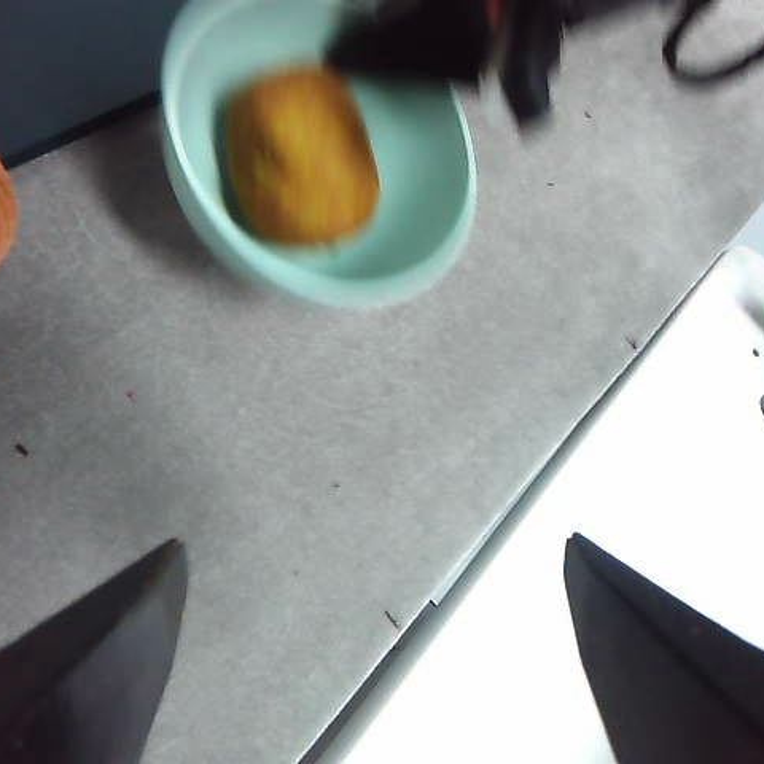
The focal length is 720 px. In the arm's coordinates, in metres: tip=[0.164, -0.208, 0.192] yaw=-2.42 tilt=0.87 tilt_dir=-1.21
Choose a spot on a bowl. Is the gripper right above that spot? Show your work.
Bowl: pixel (430, 158)
Going straight down, the gripper lands at: (204, 651)
Error right in the image: about 0.071 m
Error up in the image: about 0.208 m
Image right, in the arm's axes = (cos(yaw), sin(yaw)) = (cos(-2.42), sin(-2.42)) = (-0.751, -0.661)
Image up, in the arm's axes = (-sin(yaw), cos(yaw)) = (0.661, -0.751)
Move = error right * image right + error up * image up = 0.071 * (-0.751, -0.661) + 0.208 * (0.661, -0.751) = (0.084, -0.203) m
Target = tip + move = (0.164, -0.208) + (0.084, -0.203) = (0.248, -0.411) m
Length of the move = sqrt(0.084^2 + (-0.203)^2) = 0.220 m
Lined up (within 0.02 m)? 0.220 >= 0.02, so no
